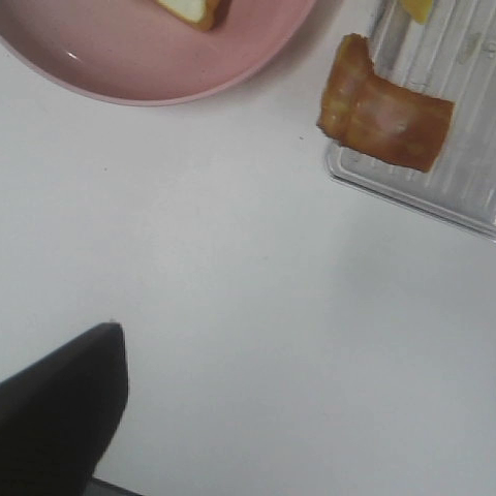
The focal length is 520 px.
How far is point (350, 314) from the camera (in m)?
0.308
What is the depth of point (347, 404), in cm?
31.4
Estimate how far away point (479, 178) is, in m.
0.299
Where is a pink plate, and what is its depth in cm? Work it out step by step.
Location: (112, 51)
Opposite edges: (13, 52), (277, 52)
Size in pixels = 277 - 13 = 264 px
True size ≈ 13.8 cm
Depth = focal length * true size / size in pixels = 520 * 13.8 / 264 = 27.2 cm
